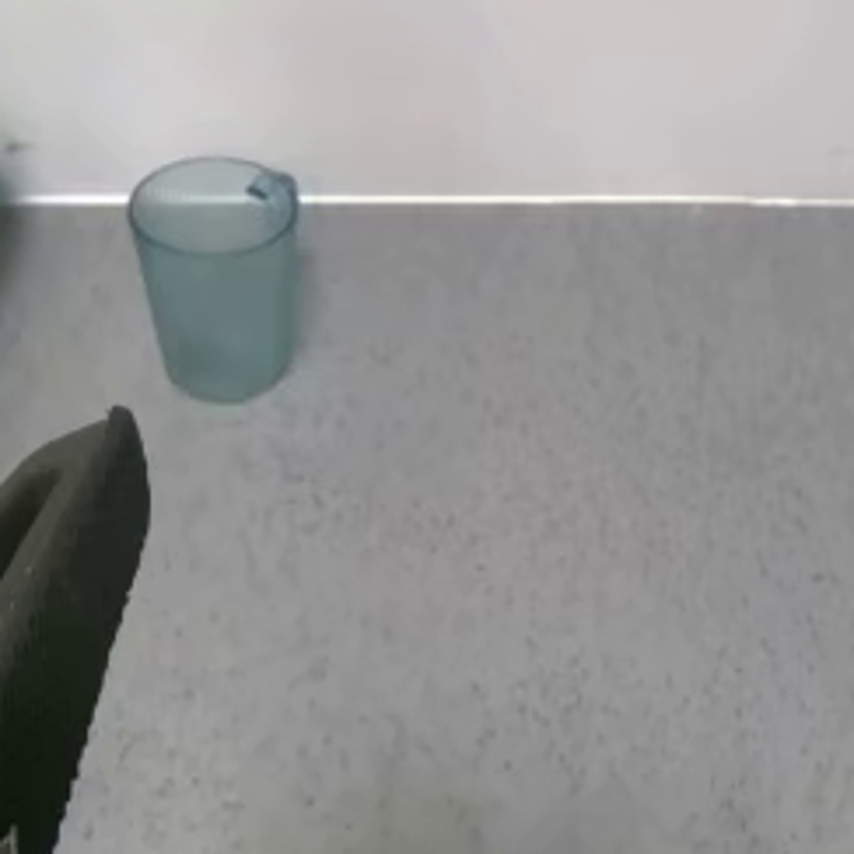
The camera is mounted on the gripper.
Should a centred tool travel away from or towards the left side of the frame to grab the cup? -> towards
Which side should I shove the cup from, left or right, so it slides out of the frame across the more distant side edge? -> left
